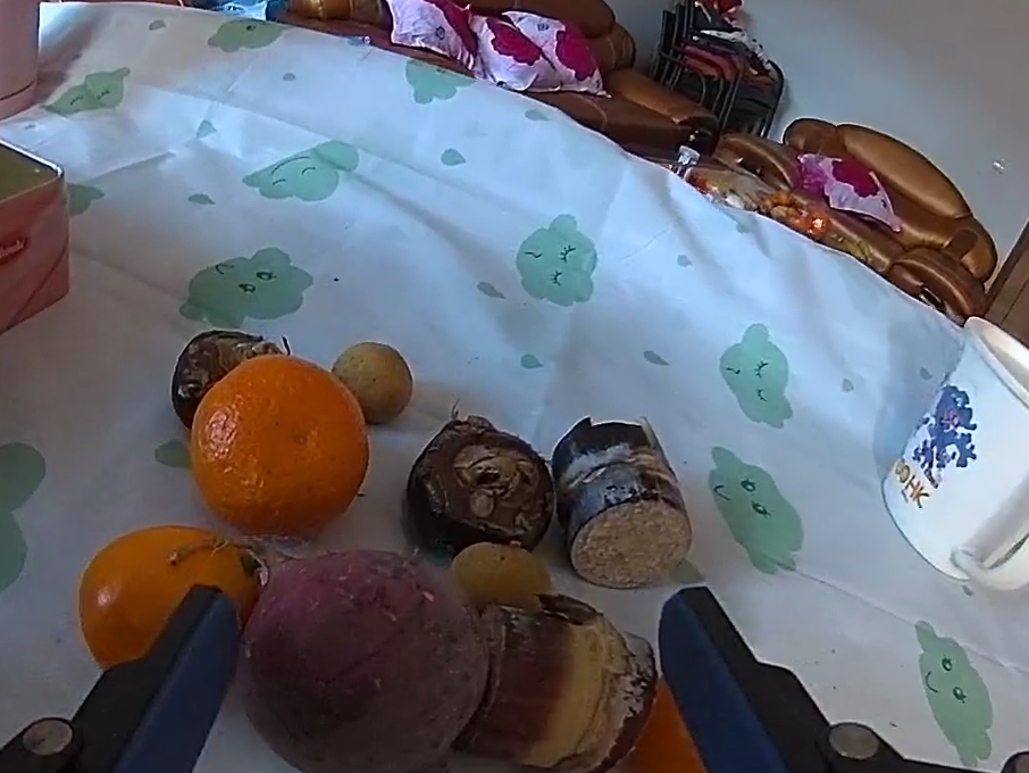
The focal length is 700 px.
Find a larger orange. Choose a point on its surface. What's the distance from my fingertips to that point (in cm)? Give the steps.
Where the fingertips would meet: pixel (451, 604), depth ≈ 12.9 cm
Larger orange: pixel (276, 435), depth ≈ 16.6 cm
Forward = object depth − fingertip depth = 16.6 − 12.9 = 3.7 cm
Right of the fingertips ≈ -4.2 cm
Down from the fingertips ≈ -3.1 cm
Distance = √(forward² + right² + down²) = √(3.7² + (-4.2)² + (-3.1)²) = 6.4 cm
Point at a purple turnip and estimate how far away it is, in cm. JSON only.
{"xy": [365, 647], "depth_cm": 11.6}
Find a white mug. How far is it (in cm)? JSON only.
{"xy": [983, 482], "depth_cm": 23.5}
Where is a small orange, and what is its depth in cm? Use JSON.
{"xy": [137, 580], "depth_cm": 12.9}
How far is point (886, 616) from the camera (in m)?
0.226
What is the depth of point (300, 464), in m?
0.167
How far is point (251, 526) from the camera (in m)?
0.171
